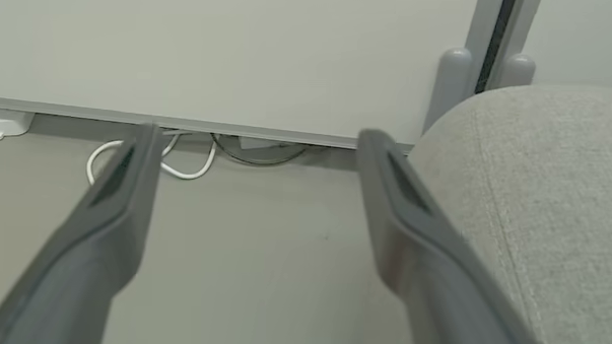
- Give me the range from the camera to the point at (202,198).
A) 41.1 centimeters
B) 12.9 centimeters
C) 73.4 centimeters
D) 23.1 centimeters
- C
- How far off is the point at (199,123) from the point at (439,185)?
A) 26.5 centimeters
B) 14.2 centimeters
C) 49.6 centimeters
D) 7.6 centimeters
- C
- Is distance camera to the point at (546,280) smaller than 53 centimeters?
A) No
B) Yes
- B
